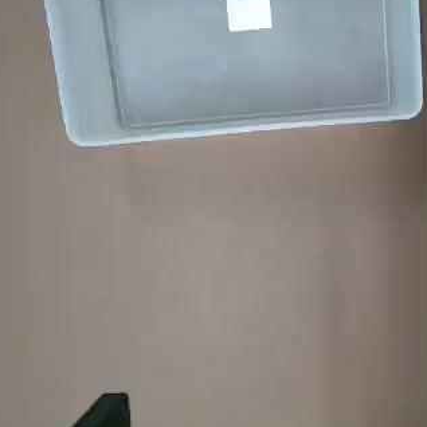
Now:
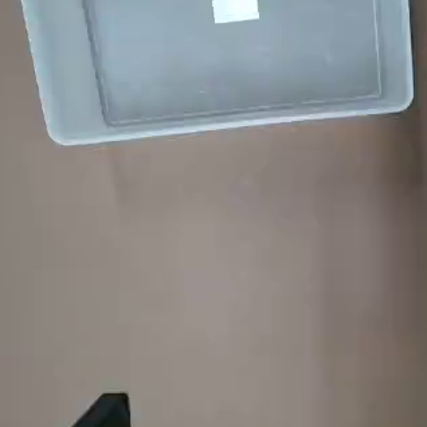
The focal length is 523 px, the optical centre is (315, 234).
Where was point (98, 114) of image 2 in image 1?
[114, 117]
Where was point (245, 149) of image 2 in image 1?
[255, 154]
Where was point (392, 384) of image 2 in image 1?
[395, 387]
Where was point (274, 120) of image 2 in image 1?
[286, 125]
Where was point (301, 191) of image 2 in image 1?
[309, 195]
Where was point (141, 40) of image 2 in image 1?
[157, 46]
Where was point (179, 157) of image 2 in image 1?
[191, 160]
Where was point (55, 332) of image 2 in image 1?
[64, 330]
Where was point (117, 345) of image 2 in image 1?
[125, 344]
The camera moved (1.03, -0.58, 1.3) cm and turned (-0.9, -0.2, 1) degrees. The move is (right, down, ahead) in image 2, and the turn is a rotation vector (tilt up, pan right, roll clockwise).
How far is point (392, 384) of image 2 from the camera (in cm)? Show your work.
Same point in image 1: (395, 387)
Lens distortion: small
Corrected for the turn = (395, 387) rotated by (0.9, 0.2, -1) degrees = (399, 377)
Shift in x = 399 - 392 = 7 px, too small to triangulate
Depth: about 61.2 cm
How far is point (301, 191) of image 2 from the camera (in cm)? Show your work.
Same point in image 1: (309, 195)
Lens distortion: small
Corrected for the turn = (309, 195) rotated by (0.9, 0.2, -1) degrees = (310, 187)
Shift in x = 310 - 301 = 9 px, too small to triangulate
Depth: about 56.7 cm
